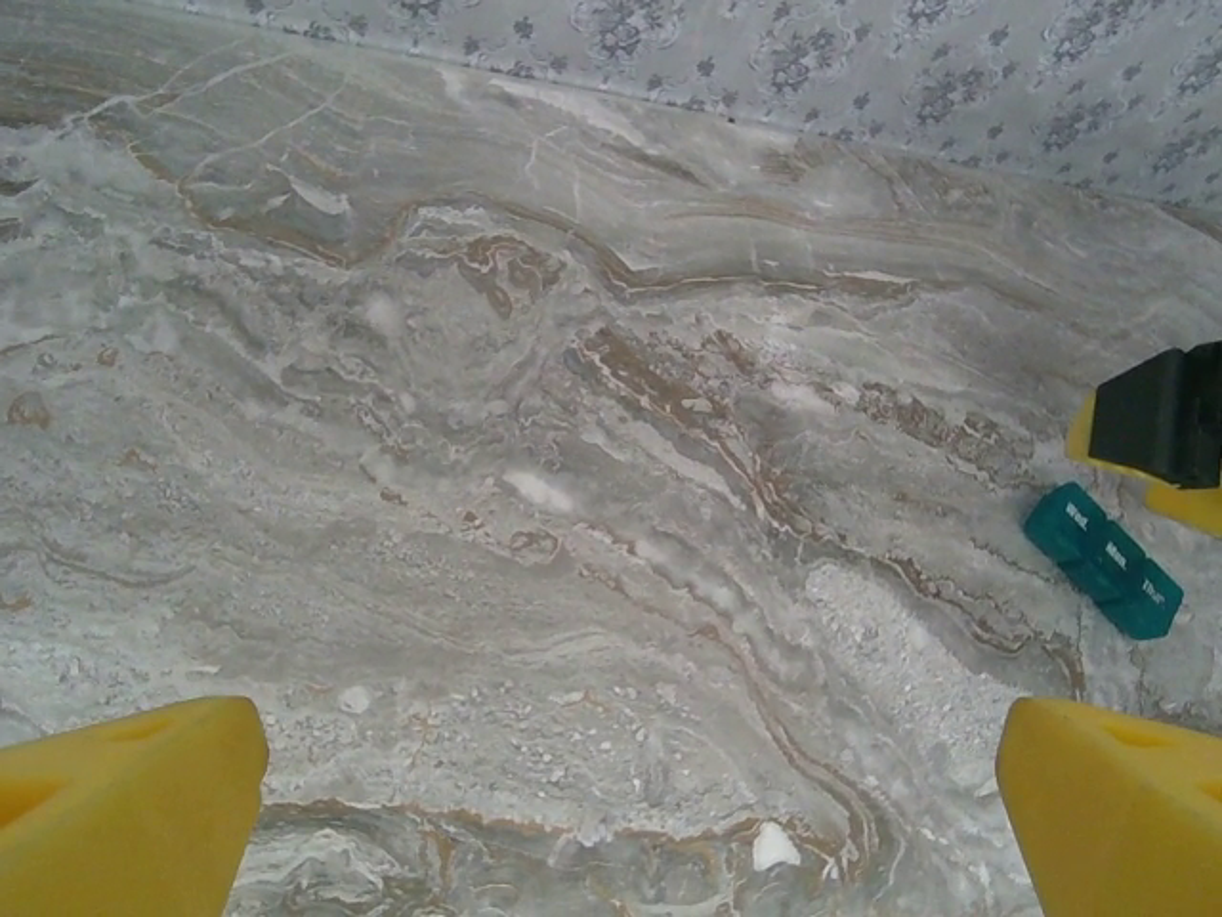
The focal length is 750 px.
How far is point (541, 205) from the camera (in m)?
0.403
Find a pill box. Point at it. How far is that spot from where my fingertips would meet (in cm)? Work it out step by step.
Where the fingertips would meet: pixel (630, 741), depth ≈ 9.3 cm
Pill box: pixel (1102, 558), depth ≈ 39.8 cm
Ahead = object depth − fingertip depth = 39.8 − 9.3 = 30.5 cm
Right of the fingertips ≈ 25.8 cm
Down from the fingertips ≈ 1.8 cm
Distance = √(ahead² + right² + down²) = √(30.5² + 25.8² + 1.8²) = 40.0 cm
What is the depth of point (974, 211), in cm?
52.1
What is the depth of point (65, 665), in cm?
25.7
